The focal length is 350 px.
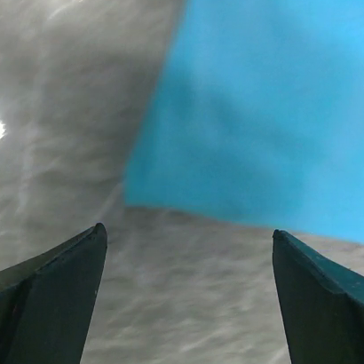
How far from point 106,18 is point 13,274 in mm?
113

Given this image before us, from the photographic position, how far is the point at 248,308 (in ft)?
0.81

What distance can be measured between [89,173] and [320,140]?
127 millimetres

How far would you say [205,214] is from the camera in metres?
0.20

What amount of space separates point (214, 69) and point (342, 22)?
74 millimetres

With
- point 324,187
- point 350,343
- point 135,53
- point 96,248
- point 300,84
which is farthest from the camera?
point 324,187

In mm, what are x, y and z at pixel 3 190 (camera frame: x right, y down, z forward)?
(-83, 4, 167)

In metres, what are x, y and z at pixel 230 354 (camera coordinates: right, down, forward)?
(0.037, 0.133, 0.259)

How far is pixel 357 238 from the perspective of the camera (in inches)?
9.55

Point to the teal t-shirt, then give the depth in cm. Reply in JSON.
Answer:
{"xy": [310, 113], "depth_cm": 18.8}

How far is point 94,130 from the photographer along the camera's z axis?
0.555 feet

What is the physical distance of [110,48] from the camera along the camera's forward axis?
15.8 cm

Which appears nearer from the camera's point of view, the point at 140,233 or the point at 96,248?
the point at 96,248

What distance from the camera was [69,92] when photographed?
0.16 metres

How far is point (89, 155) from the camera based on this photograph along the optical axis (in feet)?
0.57

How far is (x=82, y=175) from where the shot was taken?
6.91 inches

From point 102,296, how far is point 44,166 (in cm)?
8.5

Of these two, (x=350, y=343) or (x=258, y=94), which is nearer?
(x=350, y=343)
